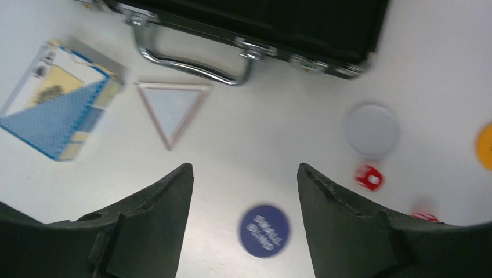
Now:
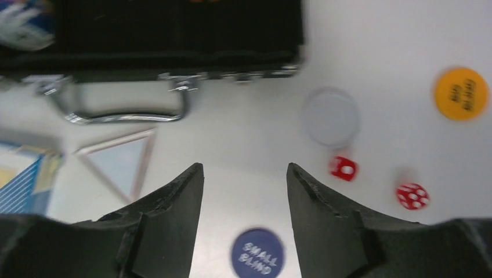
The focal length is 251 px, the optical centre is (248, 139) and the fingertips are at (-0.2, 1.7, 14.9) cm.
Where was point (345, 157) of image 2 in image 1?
[374, 168]
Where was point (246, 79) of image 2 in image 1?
[311, 67]
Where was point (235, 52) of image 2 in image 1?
[311, 39]
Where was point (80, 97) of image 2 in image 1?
[156, 36]
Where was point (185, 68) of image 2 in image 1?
[259, 39]
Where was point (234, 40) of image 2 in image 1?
[309, 30]
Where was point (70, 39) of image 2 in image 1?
out of view
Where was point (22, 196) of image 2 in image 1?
[82, 106]
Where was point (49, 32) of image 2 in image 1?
out of view
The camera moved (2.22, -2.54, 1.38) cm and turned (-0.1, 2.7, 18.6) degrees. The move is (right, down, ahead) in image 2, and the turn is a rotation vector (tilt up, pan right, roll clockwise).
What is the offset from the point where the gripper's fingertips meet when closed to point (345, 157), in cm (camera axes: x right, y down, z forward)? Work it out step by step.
In image 1: (374, 168)
Lens distortion: small
With the camera's turn undone = (374, 168) rotated by (0.1, -2.7, -18.6) degrees = (362, 128)
Disparity in y = 128 - 157 = -29 px
Pixels from centre = 128 - 139 = -11 px
Depth = (focal length * move down - pixels from centre * move ahead) / disparity = (251 * (-2.54) - (-11) * 1.38) / (-29) = (-637.54 - (-15.18)) / (-29) = -622.36 / (-29) = 21.5 cm
Right of the camera = (x - centre x) * depth / focal length = (345 - 248) * 21.5 / 251 = 8.3 cm
Down from the camera = (y - centre y) * depth / focal length = (157 - 139) * 21.5 / 251 = 1.5 cm
Offset = (right, down, depth) - fingertips = (8.3, 1.5, 21.5) - (-0.2, 1.7, 14.9) = (8.5, -0.2, 6.6) cm
If I closed now, would that point be between the fingertips? no
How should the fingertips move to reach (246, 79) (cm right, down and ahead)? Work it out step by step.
In image 1: (311, 67)
Lens distortion: small
With the camera's turn undone = (311, 67) rotated by (0.1, -2.7, -18.6) degrees = (273, 53)
Disparity in x = 273 - 246 = 27 px
Pixels from centre = 273 - 248 = 25 px
Depth = (focal length * move right - pixels from centre * move ahead) / disparity = (251 * 2.22 - 25 * 1.38) / 27 = (557.22 - 34.5) / 27 = 522.72 / 27 = 19.4 cm
Right of the camera = (x - centre x) * depth / focal length = (246 - 248) * 19.4 / 251 = -0.2 cm
Down from the camera = (y - centre y) * depth / focal length = (79 - 139) * 19.4 / 251 = -4.6 cm
Offset = (right, down, depth) - fingertips = (-0.2, -4.6, 19.4) - (-0.2, 1.7, 14.9) = (0.0, -6.3, 4.5) cm
If I closed now, would that point be between the fingertips? no
